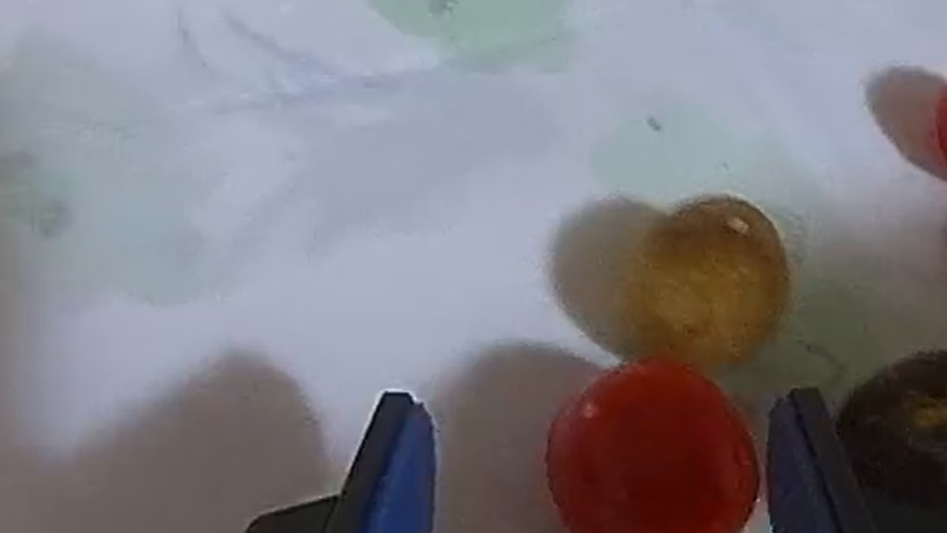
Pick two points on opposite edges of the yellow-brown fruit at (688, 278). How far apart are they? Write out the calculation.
Actual size ≈ 2.5 cm
Endpoints: (627, 265), (791, 300)
Apparent size = √((791 - 627)² + (300 - 265)²) = 168 px
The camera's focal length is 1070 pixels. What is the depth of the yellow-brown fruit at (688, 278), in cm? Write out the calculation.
Distance = focal length × actual size / apparent size = 1070 × 2.5 / 168 = 15.9 cm
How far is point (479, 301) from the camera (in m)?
0.168
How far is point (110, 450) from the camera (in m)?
0.140
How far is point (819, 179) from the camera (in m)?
0.196
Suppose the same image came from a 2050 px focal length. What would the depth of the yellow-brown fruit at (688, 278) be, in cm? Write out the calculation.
Distance = focal length × actual size / apparent size = 2050 × 2.5 / 168 = 30.5 cm
